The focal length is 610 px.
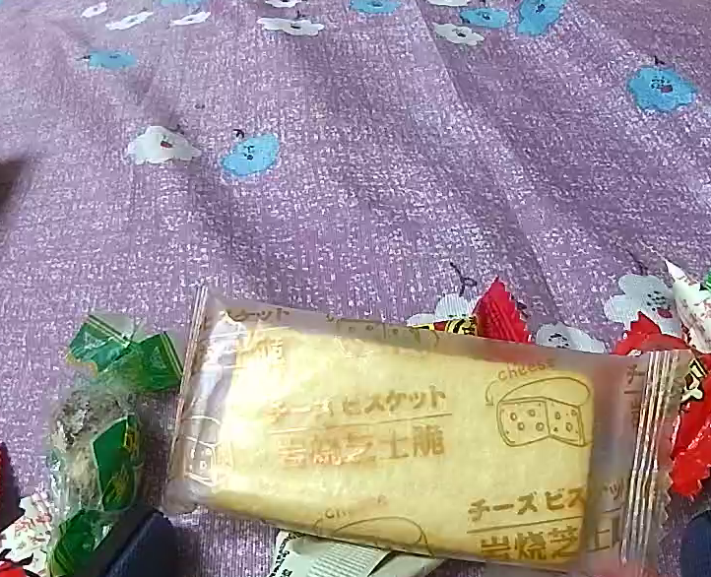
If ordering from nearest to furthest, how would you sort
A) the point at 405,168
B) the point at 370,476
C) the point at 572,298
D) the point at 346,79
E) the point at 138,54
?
the point at 370,476
the point at 572,298
the point at 405,168
the point at 346,79
the point at 138,54

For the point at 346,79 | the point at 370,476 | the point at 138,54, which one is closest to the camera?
the point at 370,476

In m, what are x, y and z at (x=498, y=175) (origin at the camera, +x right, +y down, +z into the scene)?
(0.041, -0.033, 0.172)

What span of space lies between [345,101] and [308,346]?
0.121 meters

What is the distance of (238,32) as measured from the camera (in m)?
0.247

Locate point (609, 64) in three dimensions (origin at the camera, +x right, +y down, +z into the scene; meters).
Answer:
(0.089, -0.084, 0.197)

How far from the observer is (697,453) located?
9.1cm

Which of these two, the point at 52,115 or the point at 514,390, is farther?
the point at 52,115

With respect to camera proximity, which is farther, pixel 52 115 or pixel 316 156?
pixel 52 115

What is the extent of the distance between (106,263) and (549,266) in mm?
122

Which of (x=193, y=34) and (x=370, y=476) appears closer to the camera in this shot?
(x=370, y=476)

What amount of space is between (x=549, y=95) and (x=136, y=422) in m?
0.171

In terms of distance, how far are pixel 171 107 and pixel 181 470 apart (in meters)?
0.154

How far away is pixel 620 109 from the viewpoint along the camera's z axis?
0.628 feet

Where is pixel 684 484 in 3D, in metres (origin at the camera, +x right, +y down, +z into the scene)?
(0.057, 0.034, 0.091)

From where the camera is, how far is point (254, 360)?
0.346 ft

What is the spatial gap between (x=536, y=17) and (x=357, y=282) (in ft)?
0.496

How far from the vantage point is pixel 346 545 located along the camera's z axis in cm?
9.5

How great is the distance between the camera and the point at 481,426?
0.098 metres

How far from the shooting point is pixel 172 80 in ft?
0.749

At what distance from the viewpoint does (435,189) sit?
0.169 meters

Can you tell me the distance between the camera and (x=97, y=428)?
11.3 centimetres

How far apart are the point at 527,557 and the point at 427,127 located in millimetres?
140
